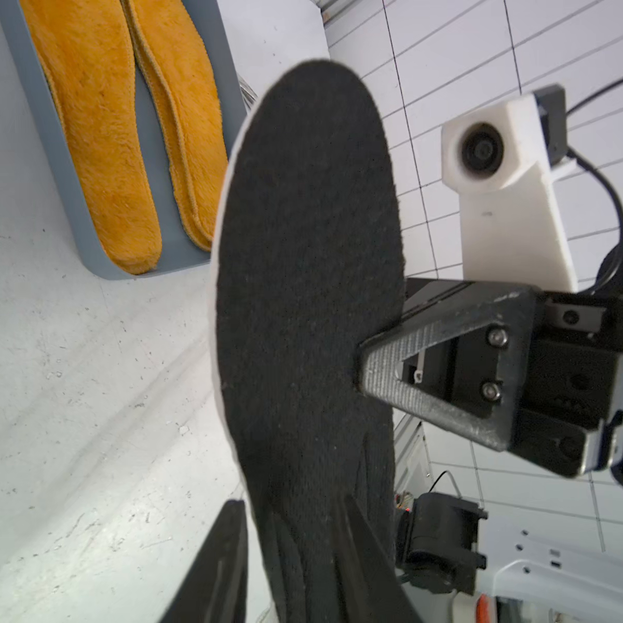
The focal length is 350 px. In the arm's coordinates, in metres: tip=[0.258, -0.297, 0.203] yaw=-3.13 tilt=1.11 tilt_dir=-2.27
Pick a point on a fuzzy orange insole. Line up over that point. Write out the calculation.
Fuzzy orange insole: pixel (82, 40)
Going straight down, the gripper lands at: (261, 506)
Error right in the image ≈ -0.019 m
Error up in the image ≈ 0.257 m
Image right, in the arm's axes = (cos(yaw), sin(yaw)) = (cos(-3.13), sin(-3.13)) = (-1.000, -0.012)
Image up, in the arm's axes = (-sin(yaw), cos(yaw)) = (0.012, -1.000)
Move = error right × image right + error up × image up = -0.019 × (-1.000, -0.012) + 0.257 × (0.012, -1.000) = (0.022, -0.257) m
Target = tip + move = (0.258, -0.297) + (0.022, -0.257) = (0.280, -0.554) m
Length of the move = √(0.022² + (-0.257)²) = 0.258 m
Lined up before moving (within 0.02 m)? 0.258 ≥ 0.02, so no
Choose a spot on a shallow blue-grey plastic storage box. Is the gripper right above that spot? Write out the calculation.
Shallow blue-grey plastic storage box: pixel (178, 256)
Going straight down, the gripper lands at: (261, 506)
Error right in the image ≈ 0.089 m, after correcting for the viewing angle (in raw pixels, the point is left of the landing spot)
Error up in the image ≈ 0.151 m
Image right, in the arm's axes = (cos(yaw), sin(yaw)) = (cos(-3.13), sin(-3.13)) = (-1.000, -0.012)
Image up, in the arm's axes = (-sin(yaw), cos(yaw)) = (0.012, -1.000)
Move = error right × image right + error up × image up = 0.089 × (-1.000, -0.012) + 0.151 × (0.012, -1.000) = (-0.087, -0.152) m
Target = tip + move = (0.258, -0.297) + (-0.087, -0.152) = (0.171, -0.449) m
Length of the move = √((-0.087)² + (-0.152)²) = 0.175 m
Lined up (within 0.02 m)? 0.175 ≥ 0.02, so no
